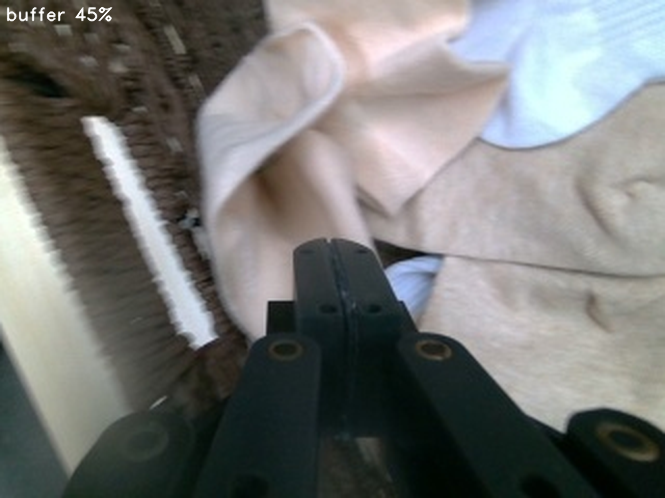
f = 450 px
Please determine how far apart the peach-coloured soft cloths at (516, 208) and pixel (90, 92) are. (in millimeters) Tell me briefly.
Around 142mm.
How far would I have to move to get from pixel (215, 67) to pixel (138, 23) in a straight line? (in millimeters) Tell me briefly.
roughly 36mm
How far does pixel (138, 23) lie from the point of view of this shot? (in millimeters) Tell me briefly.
Depth: 165mm.
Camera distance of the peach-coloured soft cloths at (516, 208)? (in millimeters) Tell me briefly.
Maybe 163mm.
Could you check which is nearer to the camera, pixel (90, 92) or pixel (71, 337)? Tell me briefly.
Pretty sure it's pixel (90, 92).
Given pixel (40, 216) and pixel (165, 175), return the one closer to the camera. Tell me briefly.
The nearer one is pixel (40, 216).
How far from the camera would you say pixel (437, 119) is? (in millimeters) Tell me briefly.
Its depth is about 166mm.
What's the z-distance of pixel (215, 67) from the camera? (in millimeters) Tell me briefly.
The camera is 192mm from pixel (215, 67).
